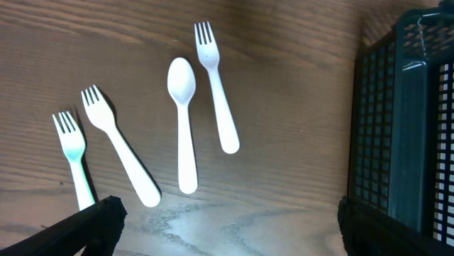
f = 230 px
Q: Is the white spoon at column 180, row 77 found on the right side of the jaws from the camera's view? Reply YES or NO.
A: NO
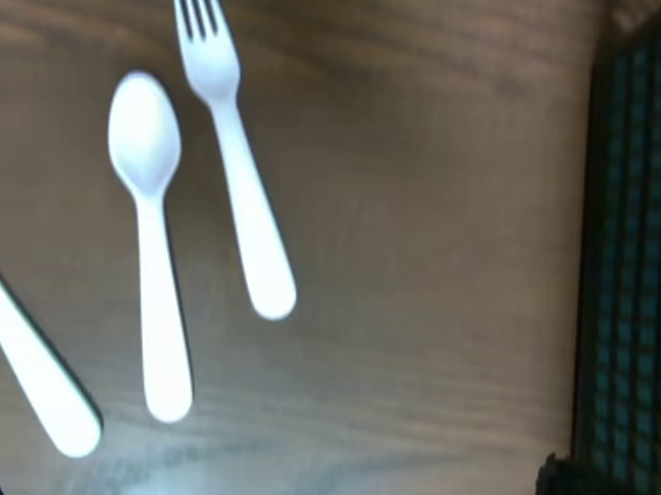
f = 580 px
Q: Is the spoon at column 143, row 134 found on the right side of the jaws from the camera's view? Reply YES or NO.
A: NO
